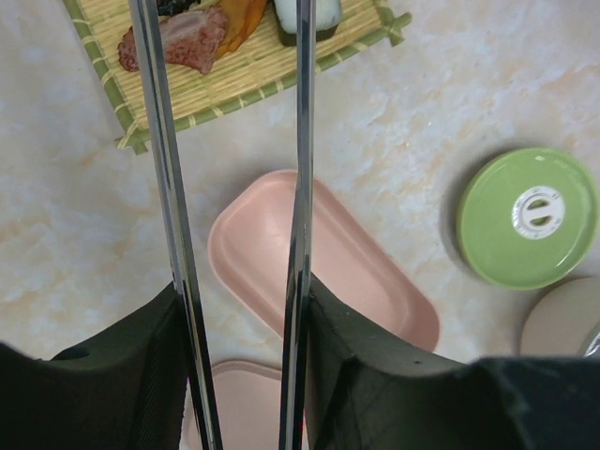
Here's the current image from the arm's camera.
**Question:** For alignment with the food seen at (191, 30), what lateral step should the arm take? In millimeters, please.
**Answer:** Left by 38 millimetres

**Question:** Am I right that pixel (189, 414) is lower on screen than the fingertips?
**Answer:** Yes

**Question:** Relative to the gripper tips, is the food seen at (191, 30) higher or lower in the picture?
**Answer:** Higher

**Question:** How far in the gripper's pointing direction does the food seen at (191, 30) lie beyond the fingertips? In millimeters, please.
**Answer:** 195 millimetres

